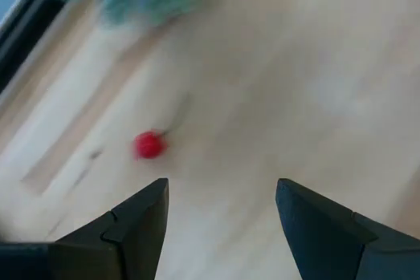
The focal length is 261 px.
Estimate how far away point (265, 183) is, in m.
0.212
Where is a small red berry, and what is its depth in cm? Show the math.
Location: (149, 144)
Edges: (134, 144), (165, 144)
Span in pixels = 165 - 134 = 31 px
True span ≈ 2.6 cm
Distance = focal length · true span / span in pixels = 261 · 2.6 / 31 = 21.9 cm
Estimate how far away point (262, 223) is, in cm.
21.1
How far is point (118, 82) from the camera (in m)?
0.232
